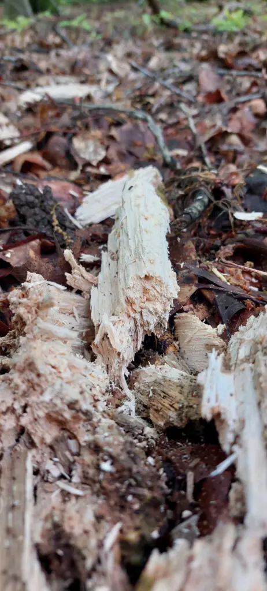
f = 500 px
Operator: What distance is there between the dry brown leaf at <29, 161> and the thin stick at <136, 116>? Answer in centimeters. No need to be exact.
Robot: 14
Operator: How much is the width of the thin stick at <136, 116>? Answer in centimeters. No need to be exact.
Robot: 1
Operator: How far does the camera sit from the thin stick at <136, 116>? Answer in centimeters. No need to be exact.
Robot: 59
